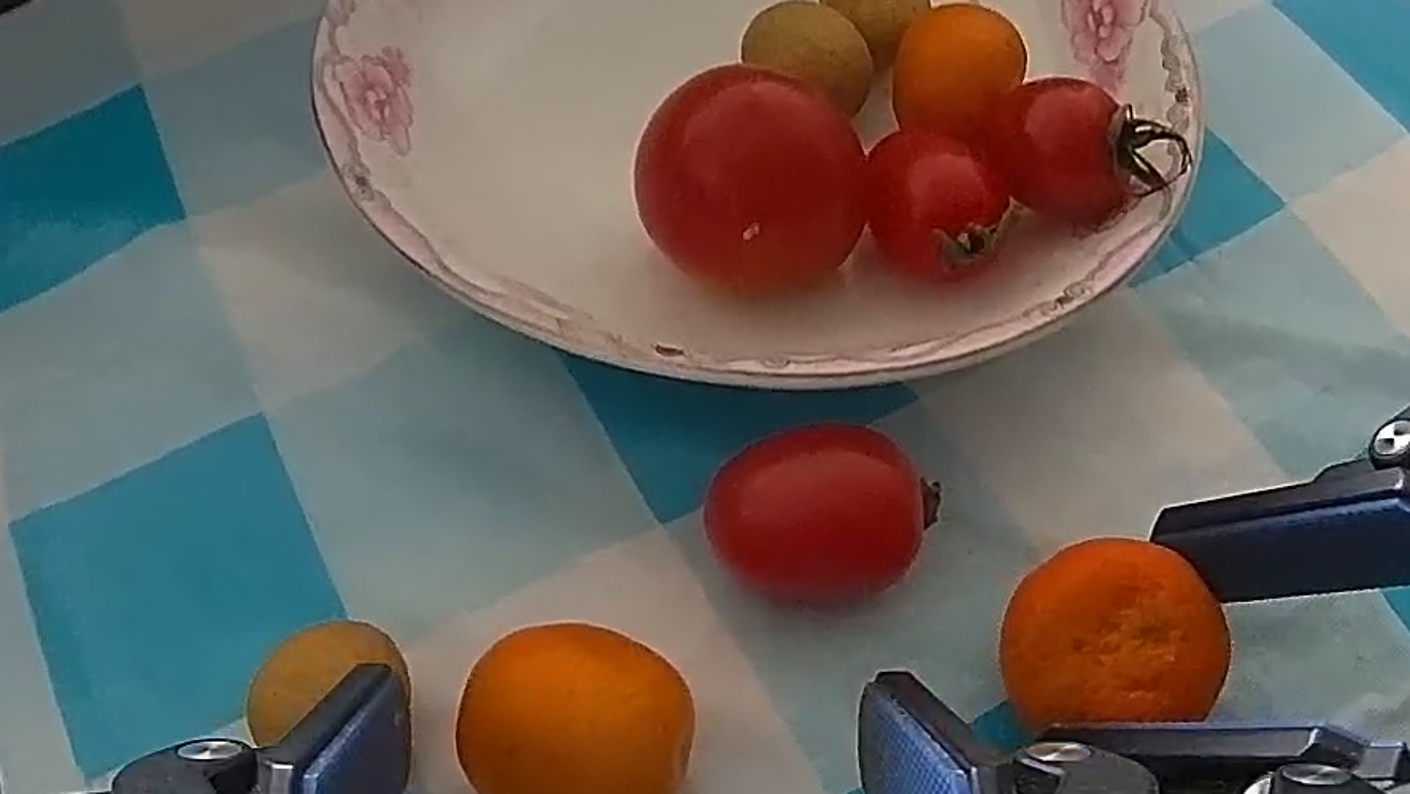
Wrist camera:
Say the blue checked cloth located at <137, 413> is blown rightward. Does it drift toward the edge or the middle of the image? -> the middle
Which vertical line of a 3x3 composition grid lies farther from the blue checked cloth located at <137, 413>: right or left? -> right
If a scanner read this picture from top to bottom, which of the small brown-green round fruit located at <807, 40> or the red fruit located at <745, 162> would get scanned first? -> the small brown-green round fruit
